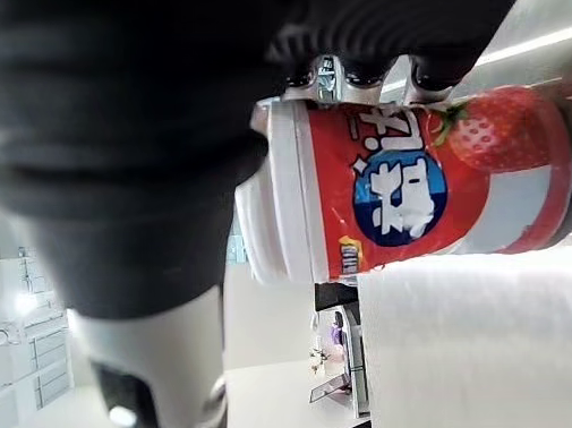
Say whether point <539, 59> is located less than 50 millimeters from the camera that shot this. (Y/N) N
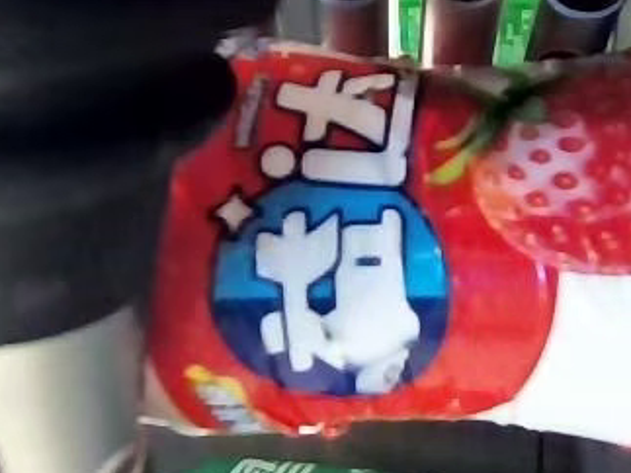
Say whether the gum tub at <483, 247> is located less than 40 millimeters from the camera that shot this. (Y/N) N
